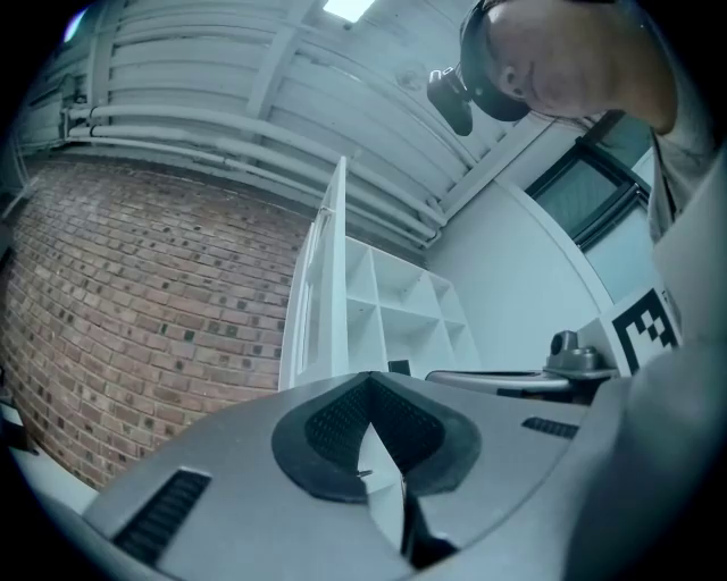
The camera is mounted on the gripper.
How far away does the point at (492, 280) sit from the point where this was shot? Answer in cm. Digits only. 114.7
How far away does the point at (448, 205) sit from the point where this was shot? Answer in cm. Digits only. 152.8
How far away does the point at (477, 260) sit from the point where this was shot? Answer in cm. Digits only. 129.1
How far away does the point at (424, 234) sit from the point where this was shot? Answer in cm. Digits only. 150.0
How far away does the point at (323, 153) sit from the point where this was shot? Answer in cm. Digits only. 88.9
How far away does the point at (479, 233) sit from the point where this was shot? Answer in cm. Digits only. 131.3
